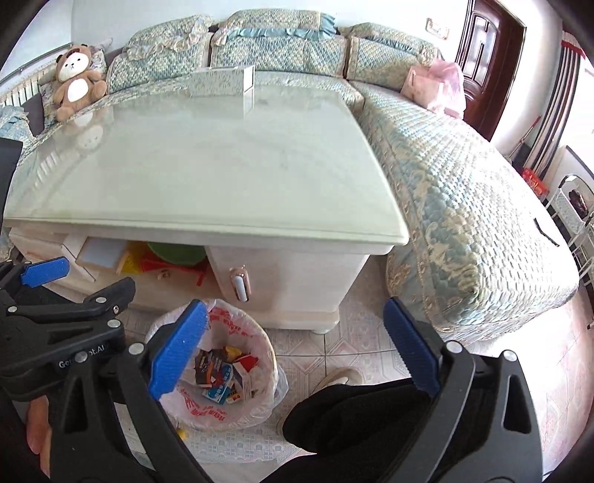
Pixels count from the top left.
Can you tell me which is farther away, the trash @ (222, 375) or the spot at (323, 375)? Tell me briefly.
Farther: the spot at (323, 375)
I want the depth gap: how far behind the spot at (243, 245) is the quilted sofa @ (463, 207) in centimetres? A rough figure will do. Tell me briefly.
By about 14 cm.
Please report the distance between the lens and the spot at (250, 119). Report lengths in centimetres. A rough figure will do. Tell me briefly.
About 44 cm.
